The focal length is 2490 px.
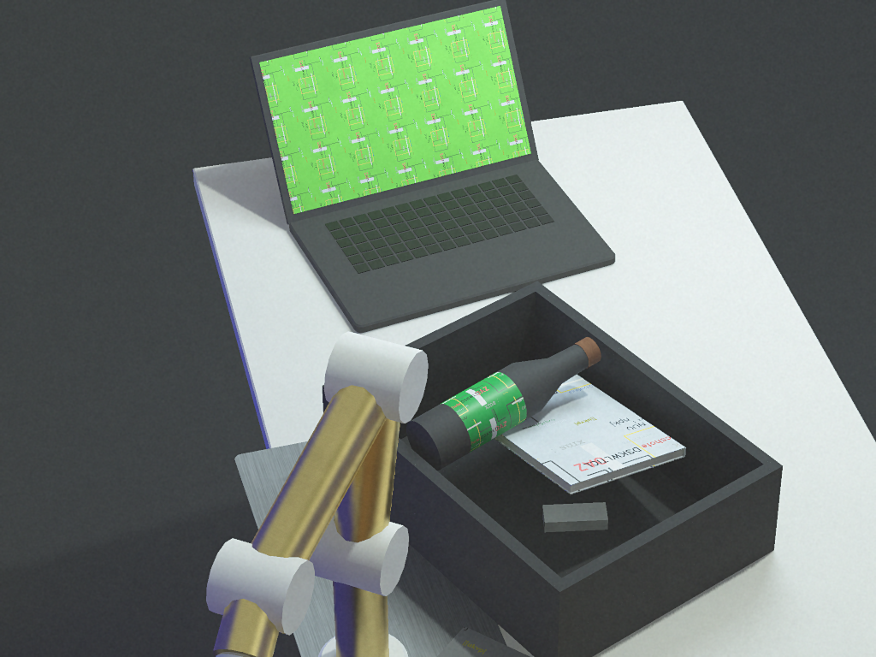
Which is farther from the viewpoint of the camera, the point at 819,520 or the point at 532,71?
the point at 532,71

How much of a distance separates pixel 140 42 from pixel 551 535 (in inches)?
101.04

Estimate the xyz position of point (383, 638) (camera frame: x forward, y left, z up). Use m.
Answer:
(2.440, 0.053, -0.304)

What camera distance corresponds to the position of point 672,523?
8.221ft

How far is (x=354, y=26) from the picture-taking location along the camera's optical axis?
16.518ft

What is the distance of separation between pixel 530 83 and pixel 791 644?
2.467m

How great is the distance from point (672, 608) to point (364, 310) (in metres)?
0.592

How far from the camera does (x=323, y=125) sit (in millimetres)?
3100

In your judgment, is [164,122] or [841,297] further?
[164,122]

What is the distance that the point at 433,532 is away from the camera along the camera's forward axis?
8.536 feet

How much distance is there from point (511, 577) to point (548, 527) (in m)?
0.172

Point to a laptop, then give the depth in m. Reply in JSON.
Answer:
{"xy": [417, 167], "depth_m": 3.147}

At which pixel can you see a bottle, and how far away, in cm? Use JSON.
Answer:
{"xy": [495, 405], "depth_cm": 261.9}

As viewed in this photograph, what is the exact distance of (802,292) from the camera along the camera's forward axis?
433.5cm

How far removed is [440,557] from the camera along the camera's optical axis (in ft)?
8.563

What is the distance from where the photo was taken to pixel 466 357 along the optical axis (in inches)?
109.75

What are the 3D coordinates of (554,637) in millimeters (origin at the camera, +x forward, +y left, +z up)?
(2476, -116, -308)

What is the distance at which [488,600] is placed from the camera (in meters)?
2.562

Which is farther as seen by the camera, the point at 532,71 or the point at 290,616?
the point at 532,71
